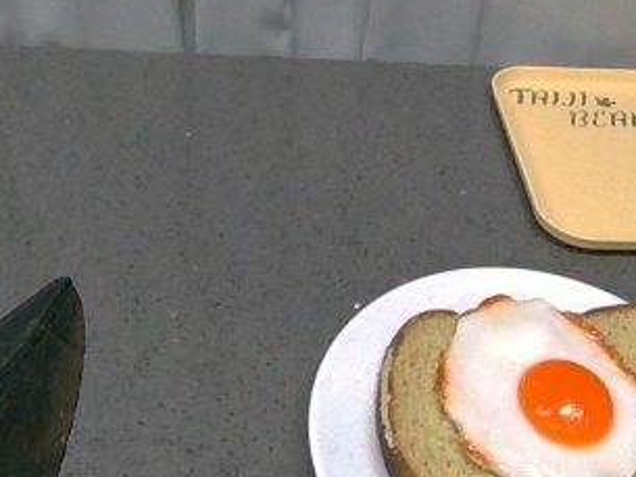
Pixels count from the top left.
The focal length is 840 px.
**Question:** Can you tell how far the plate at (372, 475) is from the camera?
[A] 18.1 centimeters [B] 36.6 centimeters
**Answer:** [B] 36.6 centimeters

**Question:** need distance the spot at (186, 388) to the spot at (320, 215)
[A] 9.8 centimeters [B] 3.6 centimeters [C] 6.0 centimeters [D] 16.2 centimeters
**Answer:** [D] 16.2 centimeters

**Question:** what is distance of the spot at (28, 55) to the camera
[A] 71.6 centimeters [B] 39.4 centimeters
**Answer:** [A] 71.6 centimeters

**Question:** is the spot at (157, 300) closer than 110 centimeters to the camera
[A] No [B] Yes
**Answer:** [B] Yes

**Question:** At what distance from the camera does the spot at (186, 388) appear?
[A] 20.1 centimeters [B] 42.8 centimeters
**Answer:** [B] 42.8 centimeters

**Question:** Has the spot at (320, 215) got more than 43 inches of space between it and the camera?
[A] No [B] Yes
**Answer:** [A] No

